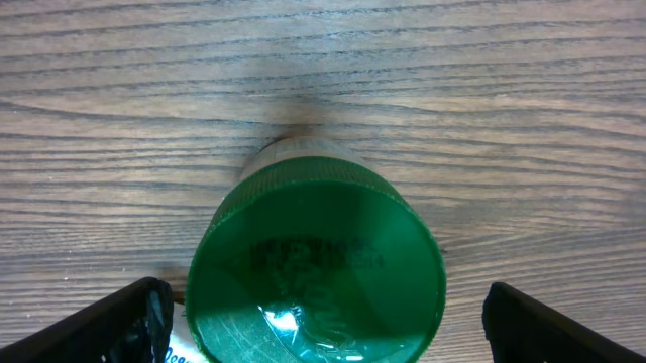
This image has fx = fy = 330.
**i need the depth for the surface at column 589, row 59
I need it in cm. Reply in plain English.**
The range from the camera to the surface at column 589, row 59 is 15.8 cm.

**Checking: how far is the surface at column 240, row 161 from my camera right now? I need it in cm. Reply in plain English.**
The depth of the surface at column 240, row 161 is 15.5 cm.

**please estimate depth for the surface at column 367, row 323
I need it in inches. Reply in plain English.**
Seen from the camera, the surface at column 367, row 323 lies at a depth of 3.2 in.

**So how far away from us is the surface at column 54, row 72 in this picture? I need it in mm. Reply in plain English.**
Relative to the camera, the surface at column 54, row 72 sits at a depth of 138 mm.

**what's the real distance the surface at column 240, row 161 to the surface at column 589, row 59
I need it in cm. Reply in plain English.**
The distance separating the surface at column 240, row 161 and the surface at column 589, row 59 is roughly 17.6 cm.

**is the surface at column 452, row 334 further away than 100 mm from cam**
Yes.

